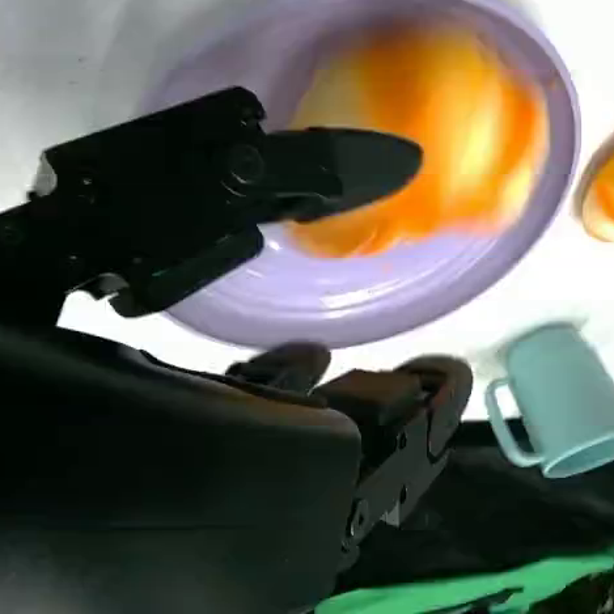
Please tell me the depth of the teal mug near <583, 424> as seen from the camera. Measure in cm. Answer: Depth: 34.2 cm.
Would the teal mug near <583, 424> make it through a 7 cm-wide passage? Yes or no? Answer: no
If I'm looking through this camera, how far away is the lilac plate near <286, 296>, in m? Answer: 0.263 m, roughly.
